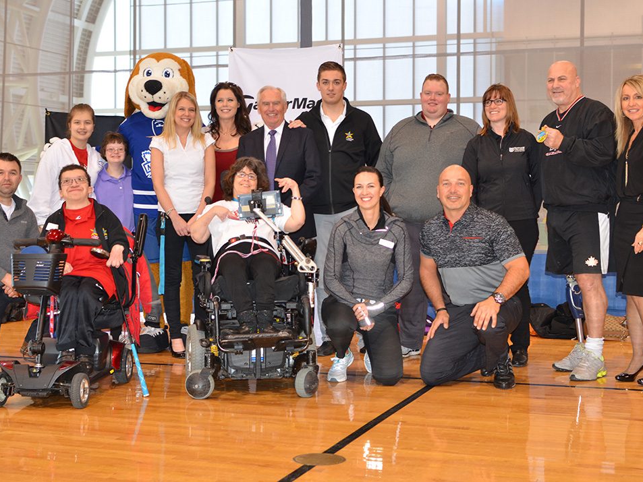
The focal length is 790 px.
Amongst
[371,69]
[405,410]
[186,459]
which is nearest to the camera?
[186,459]

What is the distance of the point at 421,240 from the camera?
13.3 feet

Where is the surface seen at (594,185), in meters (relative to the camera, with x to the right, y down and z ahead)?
(1.35, -0.28, 3.91)

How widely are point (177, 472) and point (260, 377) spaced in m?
1.13

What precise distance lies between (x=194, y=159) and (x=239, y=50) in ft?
6.30

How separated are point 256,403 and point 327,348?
4.25ft

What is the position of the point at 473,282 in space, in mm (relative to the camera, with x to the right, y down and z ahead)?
(748, 203, 3885)

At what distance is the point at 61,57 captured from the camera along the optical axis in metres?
7.73

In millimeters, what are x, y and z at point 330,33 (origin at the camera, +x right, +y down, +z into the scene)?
(83, -1831, 6953)

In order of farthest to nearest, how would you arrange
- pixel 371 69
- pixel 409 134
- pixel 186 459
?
1. pixel 371 69
2. pixel 409 134
3. pixel 186 459

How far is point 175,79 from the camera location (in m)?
5.47

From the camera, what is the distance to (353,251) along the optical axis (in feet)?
13.1

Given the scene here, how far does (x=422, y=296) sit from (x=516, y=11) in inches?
123

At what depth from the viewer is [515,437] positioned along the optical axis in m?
2.87

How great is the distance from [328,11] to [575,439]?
4987mm

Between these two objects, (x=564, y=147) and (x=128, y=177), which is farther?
(x=128, y=177)

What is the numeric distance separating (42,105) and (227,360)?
16.9 ft

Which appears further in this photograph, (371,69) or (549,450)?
(371,69)

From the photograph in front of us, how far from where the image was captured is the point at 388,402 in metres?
3.46

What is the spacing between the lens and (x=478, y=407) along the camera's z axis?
3.36 metres

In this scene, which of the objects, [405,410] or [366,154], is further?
[366,154]

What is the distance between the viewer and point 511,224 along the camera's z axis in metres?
4.21

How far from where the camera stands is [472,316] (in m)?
3.88
